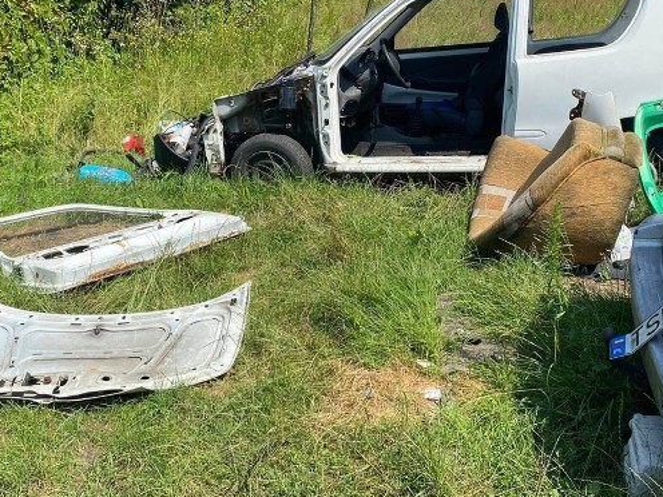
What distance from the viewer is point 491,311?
3.75 meters

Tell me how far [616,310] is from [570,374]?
592 millimetres

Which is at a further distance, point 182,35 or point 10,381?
point 182,35

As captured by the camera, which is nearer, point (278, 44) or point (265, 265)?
point (265, 265)

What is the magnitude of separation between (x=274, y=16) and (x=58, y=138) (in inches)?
178

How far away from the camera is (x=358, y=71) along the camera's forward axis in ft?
18.7

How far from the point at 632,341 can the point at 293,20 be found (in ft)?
28.3

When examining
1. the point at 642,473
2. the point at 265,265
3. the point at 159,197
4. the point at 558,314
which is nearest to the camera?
the point at 642,473

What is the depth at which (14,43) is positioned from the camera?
24.0 ft

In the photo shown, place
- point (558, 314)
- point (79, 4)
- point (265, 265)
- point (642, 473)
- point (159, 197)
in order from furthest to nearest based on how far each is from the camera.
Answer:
point (79, 4)
point (159, 197)
point (265, 265)
point (558, 314)
point (642, 473)

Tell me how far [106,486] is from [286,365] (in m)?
0.95

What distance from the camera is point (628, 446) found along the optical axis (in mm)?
2686

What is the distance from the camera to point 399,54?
6459mm

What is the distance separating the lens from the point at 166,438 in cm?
315

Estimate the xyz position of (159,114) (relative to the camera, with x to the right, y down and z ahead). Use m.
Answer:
(-1.64, -1.29, 7.28)

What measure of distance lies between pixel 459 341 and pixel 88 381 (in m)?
1.69

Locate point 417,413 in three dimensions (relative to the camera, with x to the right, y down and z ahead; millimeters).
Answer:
(351, 667, 3215)

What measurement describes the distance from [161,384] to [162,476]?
53cm

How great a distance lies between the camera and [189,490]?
9.49 feet

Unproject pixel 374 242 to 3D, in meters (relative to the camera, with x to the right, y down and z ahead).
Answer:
(0.25, -0.04, 4.47)

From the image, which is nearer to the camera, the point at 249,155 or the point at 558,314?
the point at 558,314

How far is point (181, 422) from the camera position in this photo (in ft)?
10.7

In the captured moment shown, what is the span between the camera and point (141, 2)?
8788 millimetres
